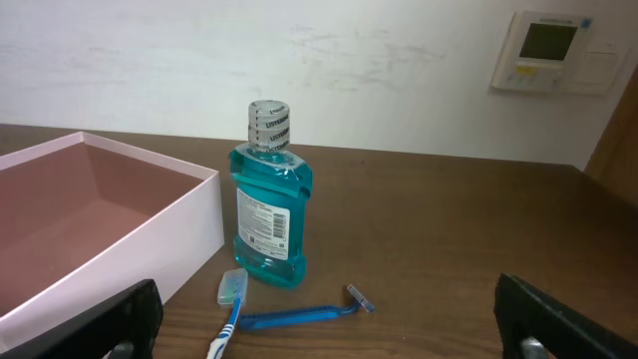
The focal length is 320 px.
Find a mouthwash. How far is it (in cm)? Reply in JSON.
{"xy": [271, 175], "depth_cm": 25.4}
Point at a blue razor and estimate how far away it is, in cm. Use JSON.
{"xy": [251, 322], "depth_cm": 26.9}
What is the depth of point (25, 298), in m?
0.278
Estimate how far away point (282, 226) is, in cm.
27.3
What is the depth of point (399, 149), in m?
0.642
